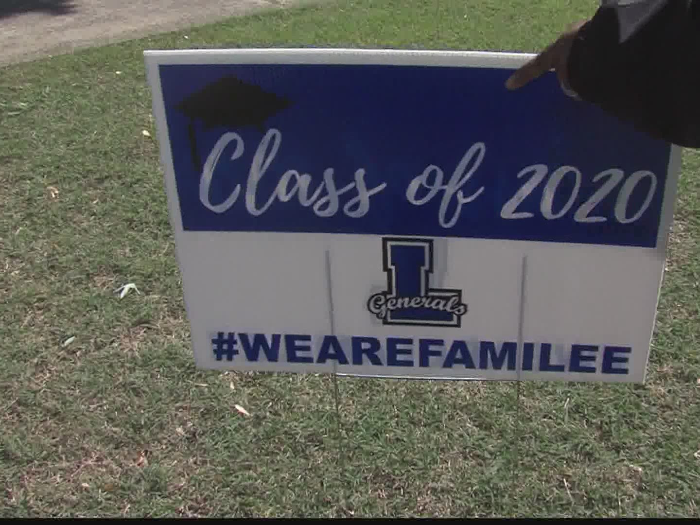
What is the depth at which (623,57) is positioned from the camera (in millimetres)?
1180

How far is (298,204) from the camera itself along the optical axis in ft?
6.18

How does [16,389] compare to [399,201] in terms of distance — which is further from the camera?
[16,389]

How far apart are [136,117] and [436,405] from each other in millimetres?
3283

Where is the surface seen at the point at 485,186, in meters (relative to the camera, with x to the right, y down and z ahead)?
(0.31, -0.17, 1.78)

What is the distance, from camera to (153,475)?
8.12ft

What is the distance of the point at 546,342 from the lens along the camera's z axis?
6.42ft

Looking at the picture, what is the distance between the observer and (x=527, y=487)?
7.84 ft

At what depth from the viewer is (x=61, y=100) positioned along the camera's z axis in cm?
550

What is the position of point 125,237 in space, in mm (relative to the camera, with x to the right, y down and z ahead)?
(-1048, -115, 3774)

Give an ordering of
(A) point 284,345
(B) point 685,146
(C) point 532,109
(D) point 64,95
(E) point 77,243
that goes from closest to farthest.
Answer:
(B) point 685,146, (C) point 532,109, (A) point 284,345, (E) point 77,243, (D) point 64,95

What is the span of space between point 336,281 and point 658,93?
99 cm

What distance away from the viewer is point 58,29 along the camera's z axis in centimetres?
756

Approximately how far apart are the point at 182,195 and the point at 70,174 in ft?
8.94

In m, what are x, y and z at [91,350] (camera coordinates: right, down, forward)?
(-0.97, 0.33, 3.05)

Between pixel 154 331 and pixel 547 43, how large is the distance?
14.2 feet

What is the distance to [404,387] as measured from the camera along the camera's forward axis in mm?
2820

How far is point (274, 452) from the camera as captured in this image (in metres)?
2.56

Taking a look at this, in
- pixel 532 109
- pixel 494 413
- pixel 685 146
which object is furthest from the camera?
pixel 494 413

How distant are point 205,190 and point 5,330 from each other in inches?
65.8

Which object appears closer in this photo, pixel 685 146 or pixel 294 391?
pixel 685 146

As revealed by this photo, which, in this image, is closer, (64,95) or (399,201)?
(399,201)

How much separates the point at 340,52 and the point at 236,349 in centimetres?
85
